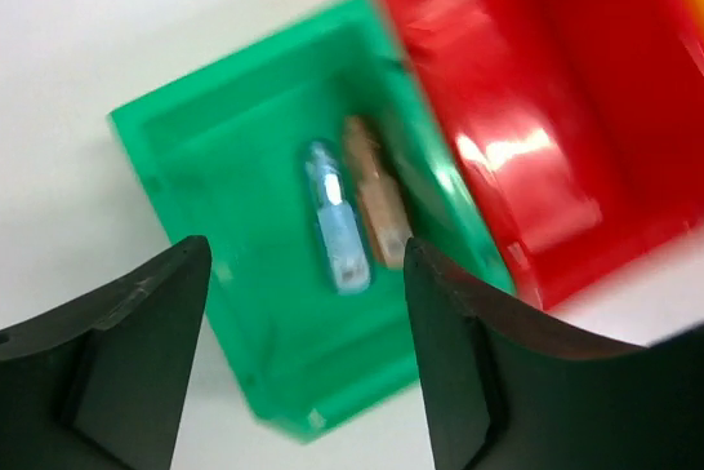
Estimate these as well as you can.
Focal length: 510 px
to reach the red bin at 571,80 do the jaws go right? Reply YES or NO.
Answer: YES
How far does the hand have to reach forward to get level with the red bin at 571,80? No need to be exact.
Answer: 14 centimetres
